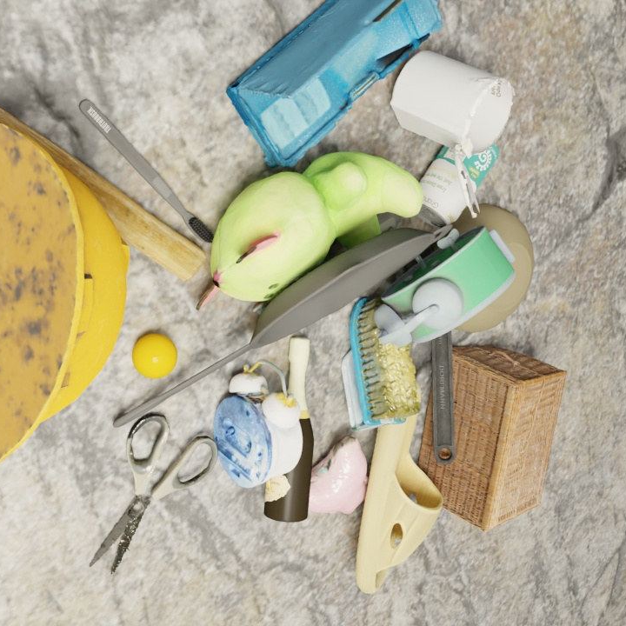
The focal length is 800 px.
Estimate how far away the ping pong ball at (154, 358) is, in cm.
70.7
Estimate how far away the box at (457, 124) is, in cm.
75.7
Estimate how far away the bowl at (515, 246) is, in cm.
91.5
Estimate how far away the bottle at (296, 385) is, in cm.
81.1
